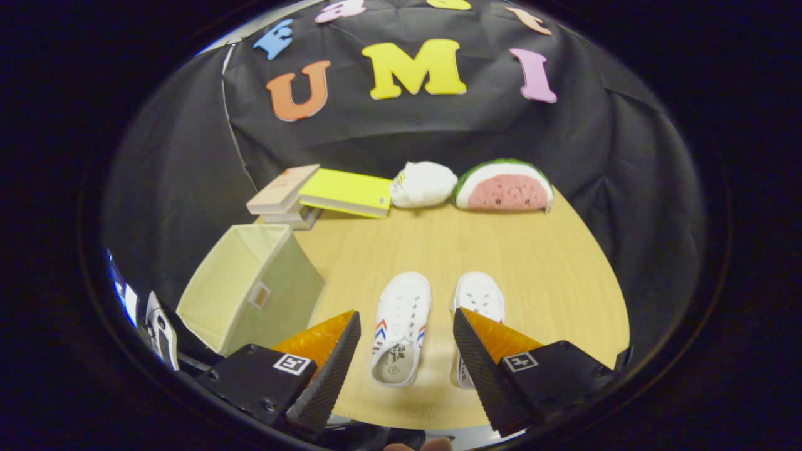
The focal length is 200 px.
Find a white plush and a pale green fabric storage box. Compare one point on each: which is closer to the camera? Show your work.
White plush: at (423, 183), depth ≈ 51.8 cm
Pale green fabric storage box: at (250, 288), depth ≈ 20.2 cm
Comparison: 20.2 < 51.8
Closer: pale green fabric storage box
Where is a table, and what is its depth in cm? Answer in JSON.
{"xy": [532, 263], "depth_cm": 35.5}
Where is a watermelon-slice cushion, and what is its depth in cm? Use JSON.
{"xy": [504, 186], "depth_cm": 46.0}
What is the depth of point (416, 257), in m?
0.42
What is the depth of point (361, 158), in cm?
74.7
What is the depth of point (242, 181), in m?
0.77
